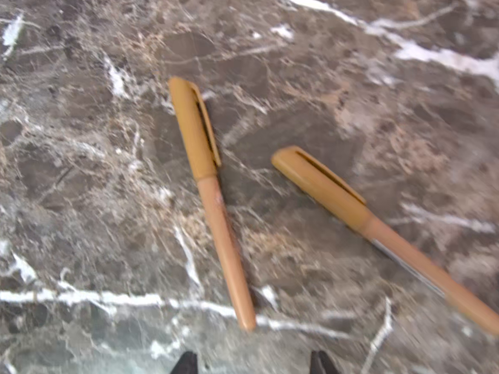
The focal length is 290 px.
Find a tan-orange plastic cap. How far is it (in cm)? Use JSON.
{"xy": [317, 181], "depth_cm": 15.2}
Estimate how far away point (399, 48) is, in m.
0.165
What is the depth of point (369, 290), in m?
0.155
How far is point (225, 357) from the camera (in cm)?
16.1
